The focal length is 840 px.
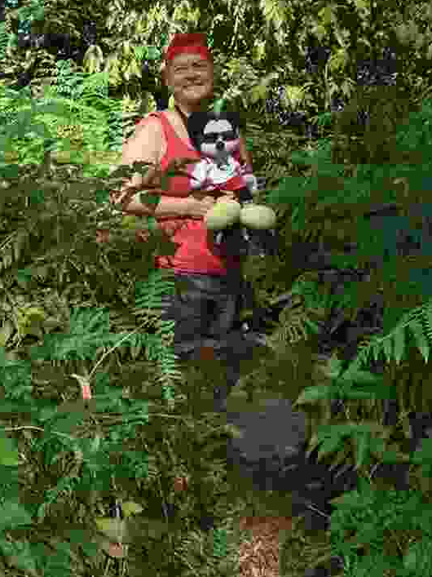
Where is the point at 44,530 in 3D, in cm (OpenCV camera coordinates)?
(-39, 55, 190)

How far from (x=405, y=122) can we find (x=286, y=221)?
0.54m

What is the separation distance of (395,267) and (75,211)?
40.9 inches

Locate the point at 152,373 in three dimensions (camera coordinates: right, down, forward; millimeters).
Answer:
(-177, 238, 2361)

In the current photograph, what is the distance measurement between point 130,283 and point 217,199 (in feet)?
2.03

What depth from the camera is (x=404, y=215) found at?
7.25ft

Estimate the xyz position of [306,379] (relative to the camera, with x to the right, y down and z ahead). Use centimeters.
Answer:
(27, 27, 248)

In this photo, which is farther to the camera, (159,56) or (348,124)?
(159,56)

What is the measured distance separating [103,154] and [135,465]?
260cm

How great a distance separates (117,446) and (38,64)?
259 inches

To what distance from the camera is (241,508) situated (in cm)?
238

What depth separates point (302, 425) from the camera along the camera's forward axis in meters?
2.47

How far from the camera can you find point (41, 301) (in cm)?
249

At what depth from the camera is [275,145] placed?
4546mm

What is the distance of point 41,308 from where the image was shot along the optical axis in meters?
2.48

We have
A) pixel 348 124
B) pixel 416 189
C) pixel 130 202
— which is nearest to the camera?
pixel 416 189

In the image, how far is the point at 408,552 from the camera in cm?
184

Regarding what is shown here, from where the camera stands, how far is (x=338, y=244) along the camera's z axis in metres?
2.50

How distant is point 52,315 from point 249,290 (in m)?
0.84

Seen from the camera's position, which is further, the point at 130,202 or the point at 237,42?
the point at 237,42

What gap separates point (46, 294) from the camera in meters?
2.50

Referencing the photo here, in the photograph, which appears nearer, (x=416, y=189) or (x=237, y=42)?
(x=416, y=189)

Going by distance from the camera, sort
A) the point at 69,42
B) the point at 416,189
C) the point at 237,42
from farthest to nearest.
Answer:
the point at 69,42
the point at 237,42
the point at 416,189
